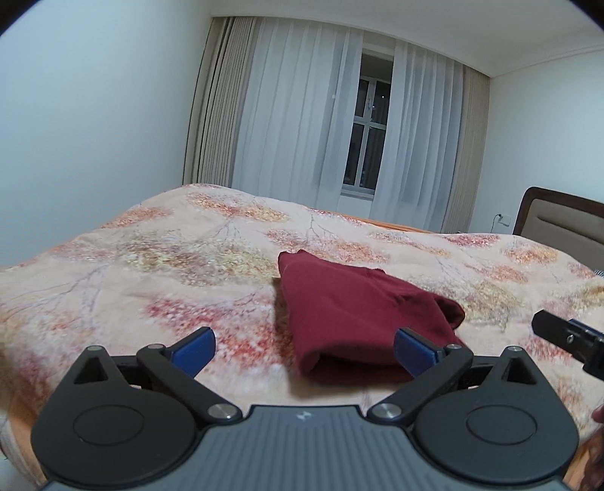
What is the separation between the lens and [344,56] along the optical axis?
2360 mm

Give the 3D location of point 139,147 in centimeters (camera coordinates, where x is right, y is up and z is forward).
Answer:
(-127.6, 87.1, 174.5)

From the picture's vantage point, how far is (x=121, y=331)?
0.237 m

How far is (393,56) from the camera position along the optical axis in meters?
2.375

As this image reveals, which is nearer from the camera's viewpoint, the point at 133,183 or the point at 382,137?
the point at 133,183

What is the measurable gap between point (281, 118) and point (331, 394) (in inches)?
112.57

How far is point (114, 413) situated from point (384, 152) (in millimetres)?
3044

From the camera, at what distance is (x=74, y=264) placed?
0.328 meters

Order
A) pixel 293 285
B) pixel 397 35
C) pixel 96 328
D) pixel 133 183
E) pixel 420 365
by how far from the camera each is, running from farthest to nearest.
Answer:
1. pixel 397 35
2. pixel 133 183
3. pixel 293 285
4. pixel 96 328
5. pixel 420 365

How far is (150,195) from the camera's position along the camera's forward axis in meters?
2.102

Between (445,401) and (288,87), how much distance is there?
9.996 feet

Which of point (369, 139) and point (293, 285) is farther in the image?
point (369, 139)

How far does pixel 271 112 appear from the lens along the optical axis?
2.575 meters

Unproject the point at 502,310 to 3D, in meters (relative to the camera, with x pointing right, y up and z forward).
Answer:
(0.414, -0.103, 0.477)

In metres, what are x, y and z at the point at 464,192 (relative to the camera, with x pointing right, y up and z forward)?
(1.807, 0.792, 2.764)

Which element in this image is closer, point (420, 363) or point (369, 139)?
point (420, 363)

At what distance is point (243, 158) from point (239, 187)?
308mm

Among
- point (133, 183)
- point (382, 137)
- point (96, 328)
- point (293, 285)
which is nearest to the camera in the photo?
point (96, 328)

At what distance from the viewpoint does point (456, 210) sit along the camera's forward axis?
2.841 meters

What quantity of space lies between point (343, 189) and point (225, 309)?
296.0 cm

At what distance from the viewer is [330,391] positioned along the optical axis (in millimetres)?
235

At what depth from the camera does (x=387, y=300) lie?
351 millimetres

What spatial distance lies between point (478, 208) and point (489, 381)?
3302 millimetres
